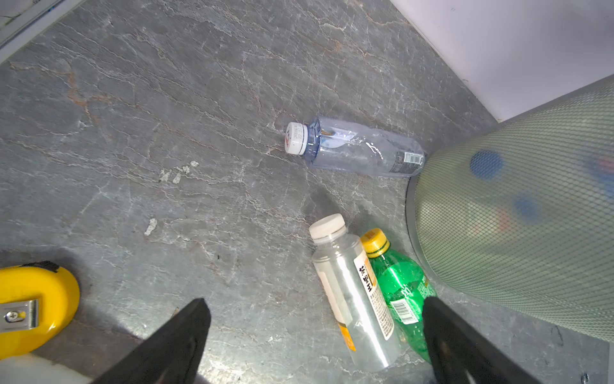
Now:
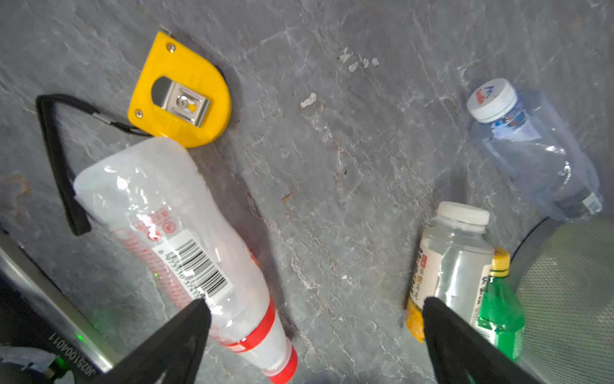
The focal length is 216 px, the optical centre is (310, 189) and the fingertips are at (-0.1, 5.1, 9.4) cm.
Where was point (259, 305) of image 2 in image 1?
out of view
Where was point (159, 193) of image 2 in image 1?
out of view
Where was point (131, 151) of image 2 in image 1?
out of view
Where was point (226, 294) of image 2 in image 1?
out of view
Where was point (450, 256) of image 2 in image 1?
[333, 266]
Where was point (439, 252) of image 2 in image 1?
[322, 270]
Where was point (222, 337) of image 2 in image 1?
out of view
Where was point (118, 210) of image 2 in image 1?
out of view
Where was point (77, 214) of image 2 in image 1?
out of view
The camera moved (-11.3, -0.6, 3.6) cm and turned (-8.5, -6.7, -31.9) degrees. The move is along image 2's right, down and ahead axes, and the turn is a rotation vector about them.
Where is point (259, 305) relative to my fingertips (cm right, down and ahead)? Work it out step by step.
Same point in image 1: out of view, so can't triangulate
Estimated depth ≈ 15.6 cm
Right of the camera ≈ -3.7 cm
Down from the camera ≈ 7.8 cm
From the fingertips = (right, down, depth) − fingertips = (-3.7, 7.8, 15.6) − (-0.1, 5.1, 9.4) = (-3.6, 2.7, 6.2) cm
Would closing now pinch that exact spot? no
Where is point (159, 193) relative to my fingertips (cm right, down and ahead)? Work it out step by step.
Same point in image 1: out of view, so can't triangulate
Estimated depth ≈ 11.2 cm
Right of the camera = (x − centre x) × depth ÷ focal length = (159 − 310) × 11.2 ÷ 216 = -7.8 cm
Down from the camera = (y − centre y) × depth ÷ focal length = (193 − 189) × 11.2 ÷ 216 = 0.2 cm
From the fingertips = (right, down, depth) − fingertips = (-7.8, 0.2, 11.2) − (-0.1, 5.1, 9.4) = (-7.7, -4.9, 1.8) cm
Would closing now pinch that exact spot? no
